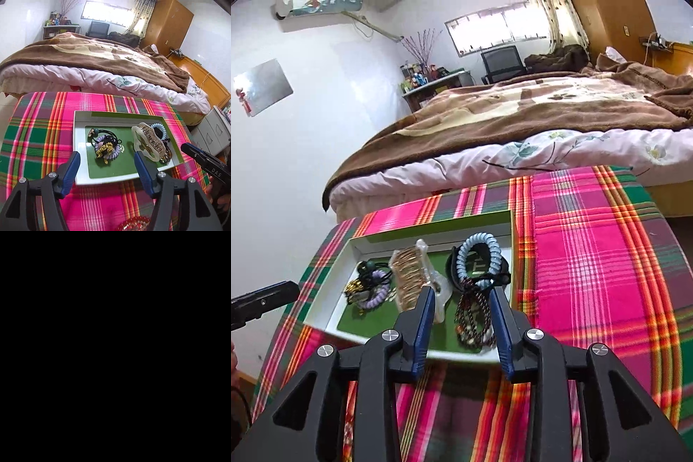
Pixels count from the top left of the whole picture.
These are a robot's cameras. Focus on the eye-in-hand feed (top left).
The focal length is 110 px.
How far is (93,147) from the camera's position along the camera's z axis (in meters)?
0.210

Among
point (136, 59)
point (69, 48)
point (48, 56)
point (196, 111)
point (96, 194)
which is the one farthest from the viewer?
point (136, 59)

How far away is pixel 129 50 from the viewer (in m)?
1.466

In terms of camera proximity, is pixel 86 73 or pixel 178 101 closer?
pixel 86 73

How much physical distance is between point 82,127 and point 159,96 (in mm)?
565

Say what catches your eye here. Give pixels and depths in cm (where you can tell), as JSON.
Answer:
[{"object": "gold chain", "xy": [104, 149]}, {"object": "tray", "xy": [79, 141], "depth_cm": 20.7}]

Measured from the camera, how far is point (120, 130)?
0.261 meters

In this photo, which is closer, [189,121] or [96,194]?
[96,194]

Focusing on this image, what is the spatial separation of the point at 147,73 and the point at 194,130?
0.764m

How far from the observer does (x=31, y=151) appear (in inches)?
6.14

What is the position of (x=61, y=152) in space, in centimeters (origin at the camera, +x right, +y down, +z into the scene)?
(-10.3, 6.8, 18.0)

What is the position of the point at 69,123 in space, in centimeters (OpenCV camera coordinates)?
(-10.3, 1.7, 23.1)

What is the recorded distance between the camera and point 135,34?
203.1cm

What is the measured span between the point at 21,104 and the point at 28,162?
169 mm

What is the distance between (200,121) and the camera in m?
0.880

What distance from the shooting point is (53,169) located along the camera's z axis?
15.3cm

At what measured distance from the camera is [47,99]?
0.842 feet

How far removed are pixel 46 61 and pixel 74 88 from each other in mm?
238
